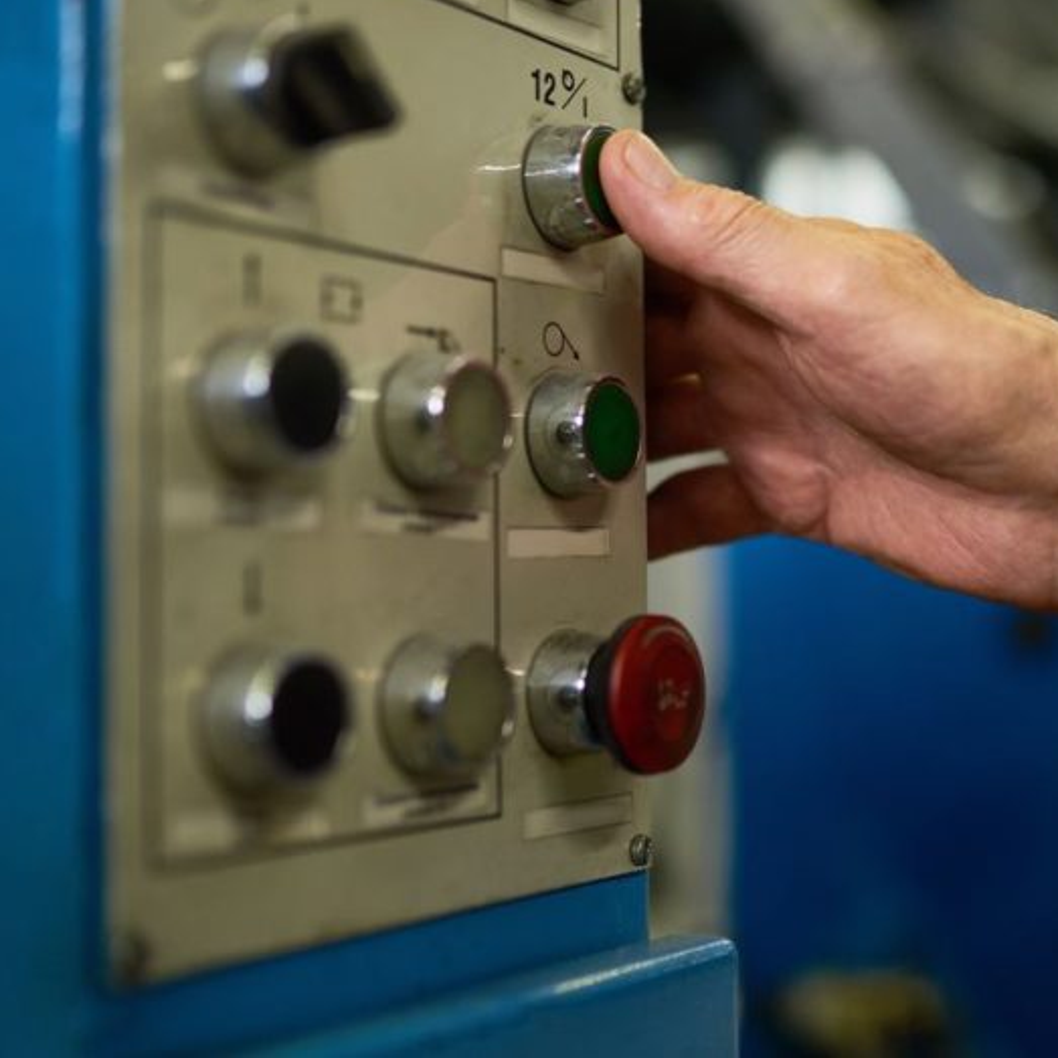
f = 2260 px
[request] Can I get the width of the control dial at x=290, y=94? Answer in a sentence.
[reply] The estimated width of the control dial at x=290, y=94 is 3.4 centimetres.
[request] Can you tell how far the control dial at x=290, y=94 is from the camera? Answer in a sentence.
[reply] Seen from the camera, the control dial at x=290, y=94 lies at a depth of 54.1 centimetres.
